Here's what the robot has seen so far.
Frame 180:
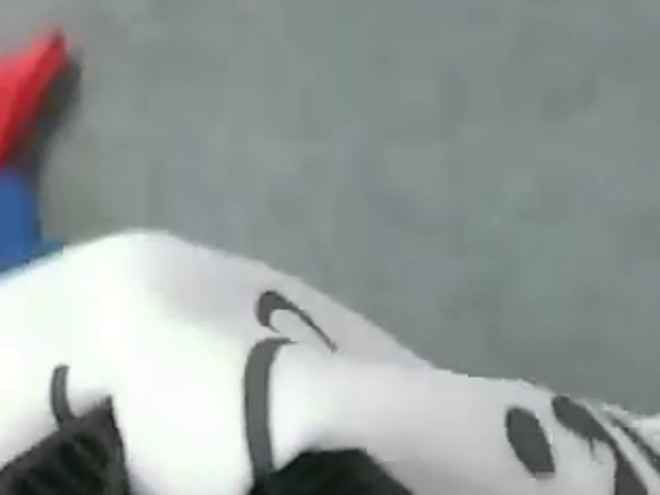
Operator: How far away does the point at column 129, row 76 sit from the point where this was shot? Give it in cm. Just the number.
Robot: 42.0
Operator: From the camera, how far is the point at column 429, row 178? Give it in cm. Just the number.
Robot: 39.2
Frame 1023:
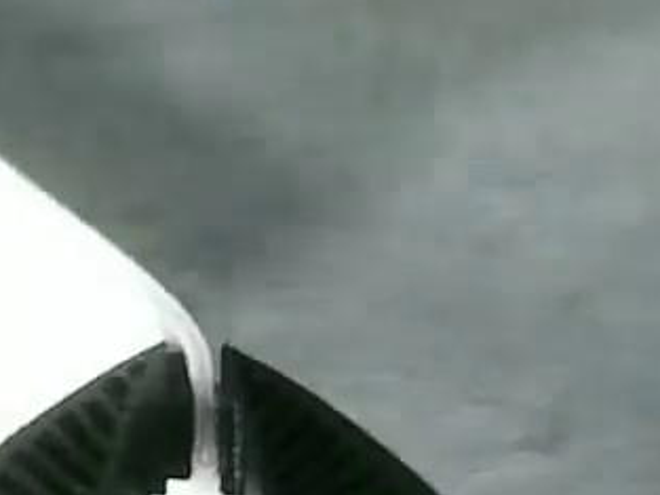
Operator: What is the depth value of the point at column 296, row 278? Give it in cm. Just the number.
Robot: 17.9
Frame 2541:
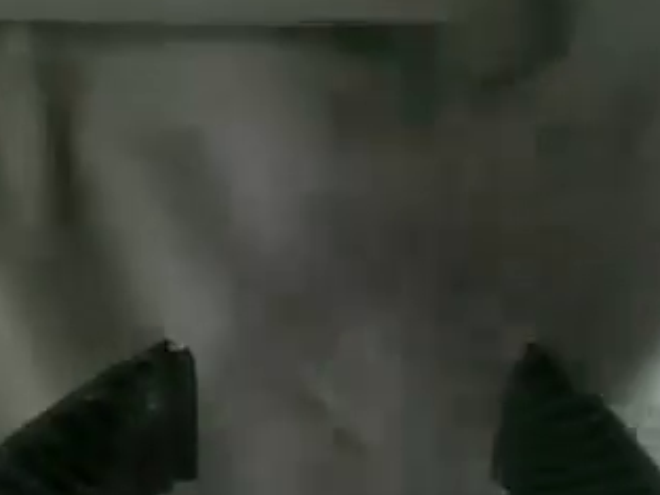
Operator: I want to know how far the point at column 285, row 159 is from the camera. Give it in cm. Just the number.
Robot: 14.4
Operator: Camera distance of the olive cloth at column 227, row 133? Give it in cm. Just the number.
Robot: 14.3
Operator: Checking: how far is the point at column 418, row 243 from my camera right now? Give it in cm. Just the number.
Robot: 15.0
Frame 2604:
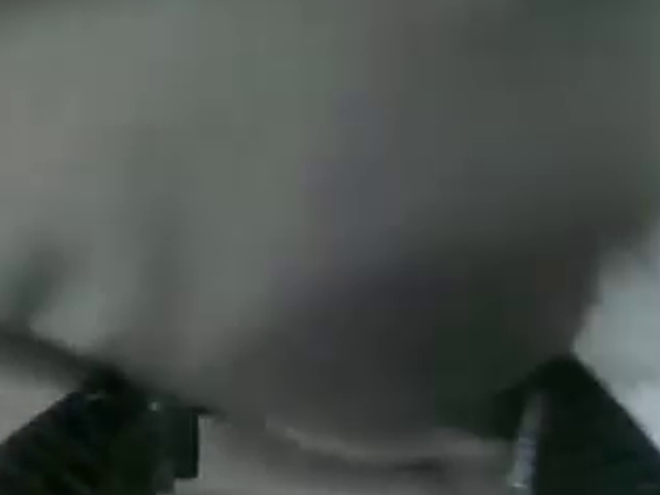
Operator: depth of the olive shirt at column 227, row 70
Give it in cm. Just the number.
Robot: 9.6
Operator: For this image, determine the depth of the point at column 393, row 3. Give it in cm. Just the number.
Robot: 9.0
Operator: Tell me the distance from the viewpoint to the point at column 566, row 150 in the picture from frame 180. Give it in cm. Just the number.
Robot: 40.0
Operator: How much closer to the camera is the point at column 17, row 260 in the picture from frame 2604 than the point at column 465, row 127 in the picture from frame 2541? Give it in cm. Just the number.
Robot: 2.5
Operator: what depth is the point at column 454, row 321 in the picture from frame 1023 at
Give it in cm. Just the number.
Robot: 18.6
